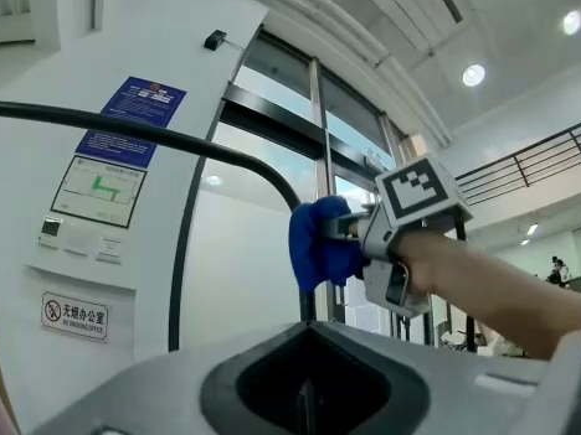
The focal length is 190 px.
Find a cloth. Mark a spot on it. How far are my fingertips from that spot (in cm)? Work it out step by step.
Where the fingertips would meet: at (322, 319), depth ≈ 11.0 cm
Cloth: at (315, 246), depth ≈ 26.2 cm
Ahead = object depth − fingertip depth = 26.2 − 11.0 = 15.2 cm
Right of the fingertips ≈ 0.0 cm
Down from the fingertips ≈ -3.7 cm
Straight-line distance = √(ahead² + right² + down²) = √(15.2² + 0.0² + (-3.7)²) = 15.6 cm
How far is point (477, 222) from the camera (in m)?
3.252
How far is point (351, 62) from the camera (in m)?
2.242
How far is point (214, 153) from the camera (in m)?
0.241
